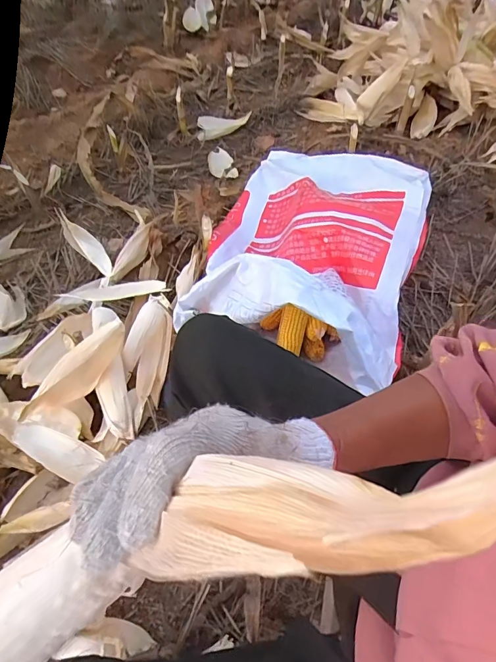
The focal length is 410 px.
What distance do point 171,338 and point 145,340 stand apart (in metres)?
0.056

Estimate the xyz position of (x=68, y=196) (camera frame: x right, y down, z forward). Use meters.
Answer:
(-0.655, -0.490, 1.476)

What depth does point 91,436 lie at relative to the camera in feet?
2.730

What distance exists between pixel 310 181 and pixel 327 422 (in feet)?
2.958

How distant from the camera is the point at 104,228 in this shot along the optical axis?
137.1cm

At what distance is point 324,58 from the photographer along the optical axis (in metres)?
1.880

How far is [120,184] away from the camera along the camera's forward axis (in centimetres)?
149.4

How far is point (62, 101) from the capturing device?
188.4 cm

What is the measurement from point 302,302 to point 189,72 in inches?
67.91

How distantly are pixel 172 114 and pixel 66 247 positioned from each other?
907 millimetres

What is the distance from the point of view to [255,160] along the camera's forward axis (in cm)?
148.7

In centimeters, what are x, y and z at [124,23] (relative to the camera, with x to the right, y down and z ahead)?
(-63.0, -156.2, 205.9)

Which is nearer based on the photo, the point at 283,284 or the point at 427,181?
the point at 283,284

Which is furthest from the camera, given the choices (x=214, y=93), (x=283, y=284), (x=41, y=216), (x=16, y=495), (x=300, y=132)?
(x=214, y=93)

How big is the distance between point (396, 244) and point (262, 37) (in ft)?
6.111

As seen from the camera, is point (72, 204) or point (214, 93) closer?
point (72, 204)

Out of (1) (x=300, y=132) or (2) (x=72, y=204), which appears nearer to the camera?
(2) (x=72, y=204)

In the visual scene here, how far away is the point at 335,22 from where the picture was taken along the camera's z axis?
78.38 inches

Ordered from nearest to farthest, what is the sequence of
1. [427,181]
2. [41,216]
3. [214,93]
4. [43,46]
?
[427,181] → [41,216] → [214,93] → [43,46]

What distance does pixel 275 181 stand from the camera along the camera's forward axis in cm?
117.4

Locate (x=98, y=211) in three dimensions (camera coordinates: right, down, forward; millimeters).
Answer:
(-520, -415, 1408)

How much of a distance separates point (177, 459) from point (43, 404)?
28.72 inches

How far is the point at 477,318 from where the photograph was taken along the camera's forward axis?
1029 millimetres
